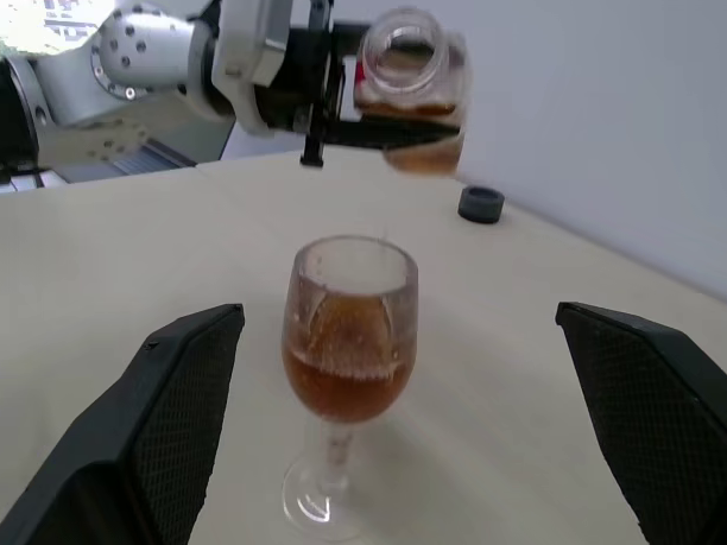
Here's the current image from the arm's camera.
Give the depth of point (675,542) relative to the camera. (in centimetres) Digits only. 6.8
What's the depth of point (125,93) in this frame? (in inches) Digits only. 10.5
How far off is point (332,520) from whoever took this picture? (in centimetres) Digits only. 28.1
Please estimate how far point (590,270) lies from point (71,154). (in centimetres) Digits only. 54.7
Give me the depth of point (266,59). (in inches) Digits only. 9.3
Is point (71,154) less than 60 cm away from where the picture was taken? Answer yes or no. yes
